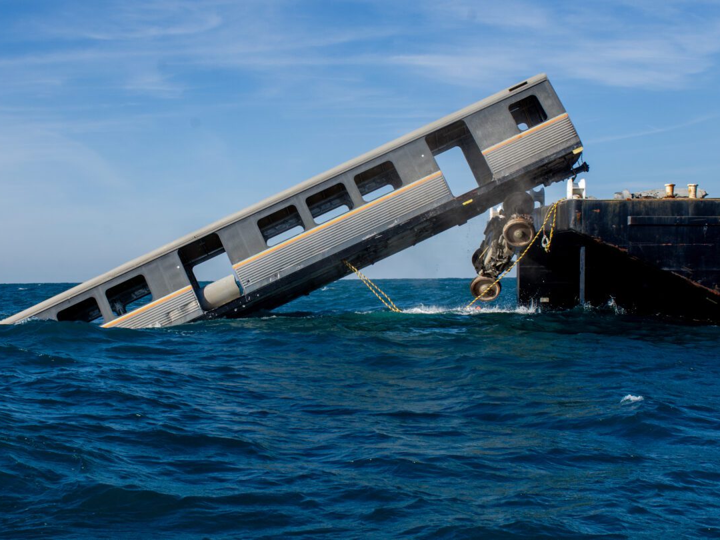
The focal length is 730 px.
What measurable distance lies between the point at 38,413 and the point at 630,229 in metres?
15.3

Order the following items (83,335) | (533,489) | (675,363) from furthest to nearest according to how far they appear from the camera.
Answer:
(83,335) > (675,363) > (533,489)

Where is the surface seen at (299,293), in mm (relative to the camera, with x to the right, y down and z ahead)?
(-1943, 751, 23219)

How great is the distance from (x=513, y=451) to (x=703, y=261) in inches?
527

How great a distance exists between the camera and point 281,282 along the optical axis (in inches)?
778

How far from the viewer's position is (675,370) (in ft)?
44.8

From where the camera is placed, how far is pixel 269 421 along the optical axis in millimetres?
9753

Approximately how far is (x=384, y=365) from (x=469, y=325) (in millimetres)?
6040

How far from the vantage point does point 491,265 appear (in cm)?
2148

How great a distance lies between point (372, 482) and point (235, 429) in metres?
2.57

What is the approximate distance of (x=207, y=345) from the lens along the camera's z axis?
16.5 metres

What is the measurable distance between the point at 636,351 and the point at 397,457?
9.17 metres

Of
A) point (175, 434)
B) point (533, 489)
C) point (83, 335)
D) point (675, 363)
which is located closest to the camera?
point (533, 489)

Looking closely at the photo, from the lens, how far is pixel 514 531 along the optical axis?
631 centimetres

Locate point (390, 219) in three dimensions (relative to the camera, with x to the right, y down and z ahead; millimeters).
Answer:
(790, -1328, 19453)

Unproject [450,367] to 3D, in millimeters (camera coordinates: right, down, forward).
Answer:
(1634, 1777, 13488)

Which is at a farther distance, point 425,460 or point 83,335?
point 83,335

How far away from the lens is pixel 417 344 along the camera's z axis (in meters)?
16.3

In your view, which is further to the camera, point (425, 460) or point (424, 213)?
point (424, 213)

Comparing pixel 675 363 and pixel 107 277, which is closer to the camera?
pixel 675 363

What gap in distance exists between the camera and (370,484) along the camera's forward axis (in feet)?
24.2

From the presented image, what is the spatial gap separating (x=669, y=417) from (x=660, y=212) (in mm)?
10602

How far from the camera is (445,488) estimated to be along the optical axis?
7.36 m
